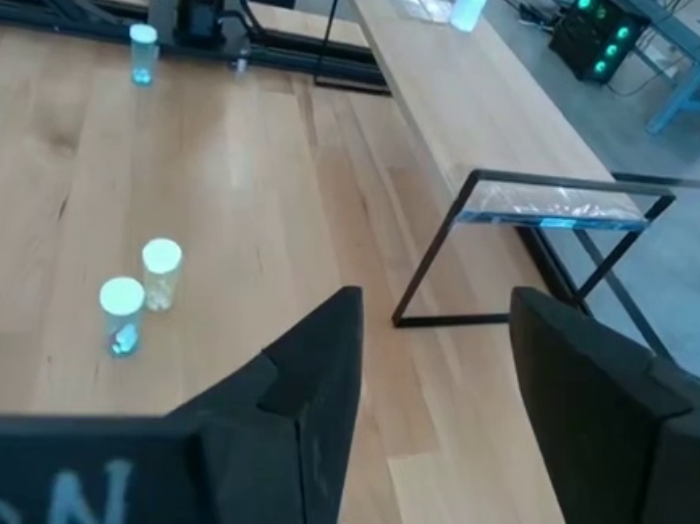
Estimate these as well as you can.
1. Does the white cap at <120, 298> appear to the right of the jaws?
No
2. keeping the gripper still, which horizontal direction in the frame should the white vial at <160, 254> go to line up with it?
Right
